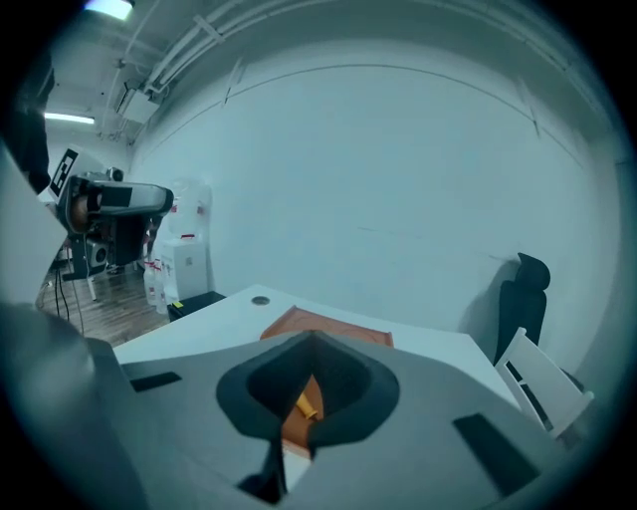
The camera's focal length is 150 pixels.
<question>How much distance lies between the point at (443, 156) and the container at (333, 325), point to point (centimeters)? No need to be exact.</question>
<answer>Straight line: 92 cm.</answer>
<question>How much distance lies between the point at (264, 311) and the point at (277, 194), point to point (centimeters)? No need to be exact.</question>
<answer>Straight line: 66 cm.</answer>
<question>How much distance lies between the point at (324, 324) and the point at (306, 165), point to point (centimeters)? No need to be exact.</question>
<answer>Straight line: 79 cm.</answer>
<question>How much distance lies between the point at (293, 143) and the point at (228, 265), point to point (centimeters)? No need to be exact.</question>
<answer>Straight line: 94 cm.</answer>
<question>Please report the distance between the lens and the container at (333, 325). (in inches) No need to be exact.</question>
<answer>Somewhere near 13 in.</answer>
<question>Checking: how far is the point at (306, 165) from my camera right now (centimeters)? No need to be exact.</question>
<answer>76 cm from the camera.</answer>
